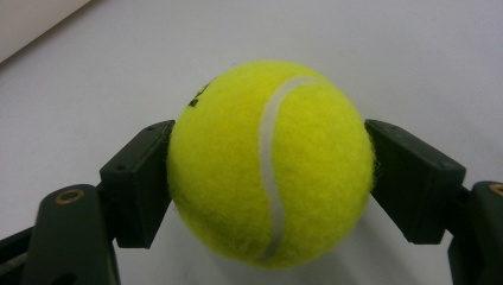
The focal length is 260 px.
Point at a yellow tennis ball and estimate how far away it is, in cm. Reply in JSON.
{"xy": [271, 157], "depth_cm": 6.4}
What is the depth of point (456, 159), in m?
0.119
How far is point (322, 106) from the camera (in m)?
0.069
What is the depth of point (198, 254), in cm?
11.6
